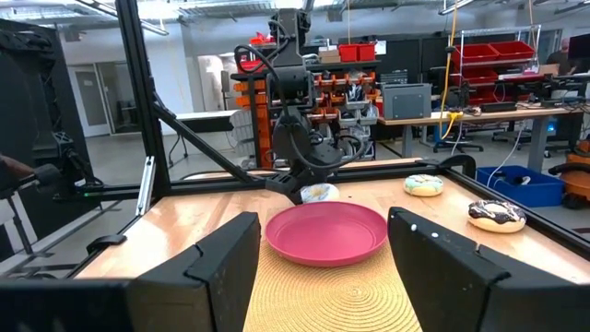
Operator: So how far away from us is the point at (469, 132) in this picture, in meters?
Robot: 3.683 m
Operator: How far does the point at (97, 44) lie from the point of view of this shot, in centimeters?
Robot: 439.6 cm
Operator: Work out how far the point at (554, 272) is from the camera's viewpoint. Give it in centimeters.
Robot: 36.7 cm
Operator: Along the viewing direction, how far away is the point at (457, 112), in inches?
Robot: 81.2 in
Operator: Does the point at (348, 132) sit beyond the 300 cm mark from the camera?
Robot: No
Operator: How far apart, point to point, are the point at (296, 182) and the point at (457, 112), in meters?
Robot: 1.904 m
